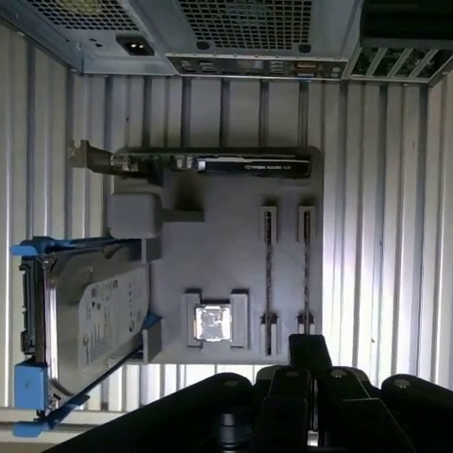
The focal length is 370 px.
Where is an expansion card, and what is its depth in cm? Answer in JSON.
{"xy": [214, 165], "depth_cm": 29.3}
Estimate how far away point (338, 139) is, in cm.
36.8
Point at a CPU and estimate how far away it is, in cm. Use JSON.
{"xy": [212, 323], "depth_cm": 35.9}
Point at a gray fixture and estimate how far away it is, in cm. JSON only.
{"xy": [225, 245], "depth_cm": 36.6}
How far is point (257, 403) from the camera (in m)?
0.10
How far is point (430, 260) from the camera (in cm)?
37.2
